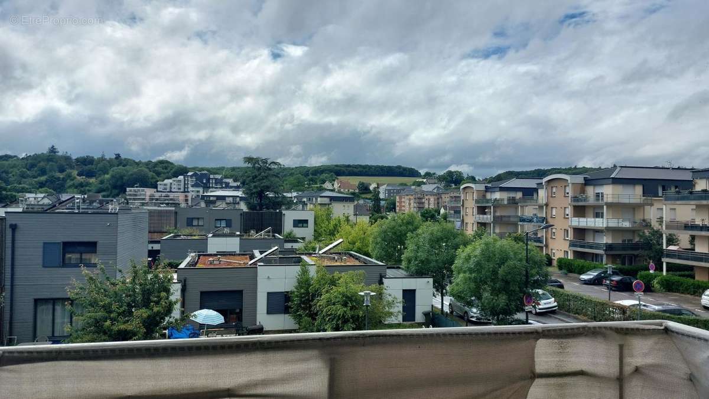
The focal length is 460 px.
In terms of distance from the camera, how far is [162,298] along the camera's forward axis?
13.6m

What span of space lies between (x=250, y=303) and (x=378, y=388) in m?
20.3

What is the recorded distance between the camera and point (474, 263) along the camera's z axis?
1942 cm

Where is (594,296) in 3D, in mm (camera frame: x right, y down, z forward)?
(15500, 6250, 29578)

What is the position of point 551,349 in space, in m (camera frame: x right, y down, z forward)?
(1.09, 0.83, 2.52)

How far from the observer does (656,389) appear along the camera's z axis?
8.23ft

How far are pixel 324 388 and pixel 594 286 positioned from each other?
3663 cm

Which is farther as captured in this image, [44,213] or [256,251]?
[256,251]

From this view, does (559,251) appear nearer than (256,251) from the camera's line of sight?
No

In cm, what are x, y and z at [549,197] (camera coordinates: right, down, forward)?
(2027, -21, 4747)

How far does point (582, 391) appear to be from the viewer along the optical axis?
2504 mm

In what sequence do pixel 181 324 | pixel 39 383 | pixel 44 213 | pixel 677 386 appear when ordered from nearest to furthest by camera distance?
pixel 39 383 < pixel 677 386 < pixel 181 324 < pixel 44 213

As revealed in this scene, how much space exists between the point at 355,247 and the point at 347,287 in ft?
76.3

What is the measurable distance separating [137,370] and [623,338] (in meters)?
2.54

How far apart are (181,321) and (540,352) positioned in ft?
44.8

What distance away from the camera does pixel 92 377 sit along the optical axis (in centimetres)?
203

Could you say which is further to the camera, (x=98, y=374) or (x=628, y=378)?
(x=628, y=378)

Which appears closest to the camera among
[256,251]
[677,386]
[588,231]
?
[677,386]

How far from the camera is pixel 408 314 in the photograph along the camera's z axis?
23000 millimetres

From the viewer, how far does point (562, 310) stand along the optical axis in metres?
25.6

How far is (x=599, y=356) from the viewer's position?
253 cm

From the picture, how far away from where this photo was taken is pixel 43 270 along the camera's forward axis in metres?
18.0

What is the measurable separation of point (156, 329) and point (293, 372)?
13093 millimetres
